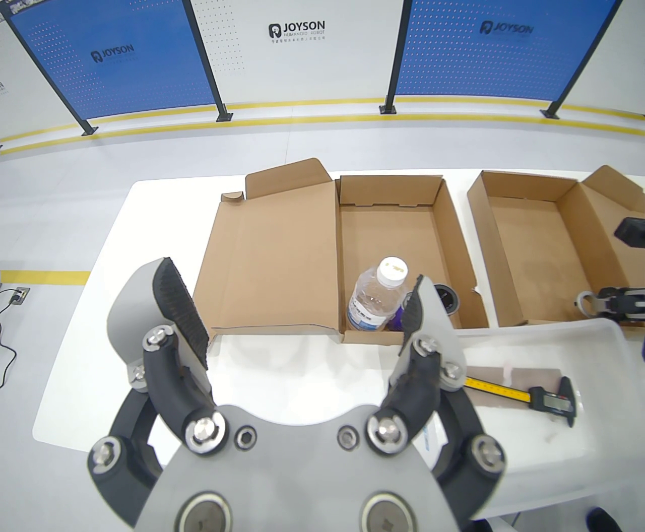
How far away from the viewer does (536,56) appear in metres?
1.638

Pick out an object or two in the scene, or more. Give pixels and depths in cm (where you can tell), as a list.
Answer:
- water bottle (375, 296)
- digital caliper (534, 394): 33.2 cm

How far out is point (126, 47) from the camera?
5.705 ft

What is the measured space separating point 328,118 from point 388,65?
0.600m

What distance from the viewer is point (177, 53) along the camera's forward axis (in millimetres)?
1802

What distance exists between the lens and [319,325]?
0.352 m

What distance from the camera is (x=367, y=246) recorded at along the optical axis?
488mm

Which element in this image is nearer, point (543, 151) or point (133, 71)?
point (543, 151)

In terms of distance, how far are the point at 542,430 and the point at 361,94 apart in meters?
2.488

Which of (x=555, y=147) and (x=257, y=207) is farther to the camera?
(x=555, y=147)

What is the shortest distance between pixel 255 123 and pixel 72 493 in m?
2.661

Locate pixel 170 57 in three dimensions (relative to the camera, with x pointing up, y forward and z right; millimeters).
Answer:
(1710, 1826, -1096)

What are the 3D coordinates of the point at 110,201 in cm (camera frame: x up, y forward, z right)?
(51.3, 176.3, -147.8)

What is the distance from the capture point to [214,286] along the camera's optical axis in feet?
1.478

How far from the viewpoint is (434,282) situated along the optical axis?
44.0cm

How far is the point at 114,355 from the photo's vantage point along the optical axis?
1.378 ft

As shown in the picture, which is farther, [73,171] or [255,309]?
[73,171]

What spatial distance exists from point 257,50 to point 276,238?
2124 millimetres
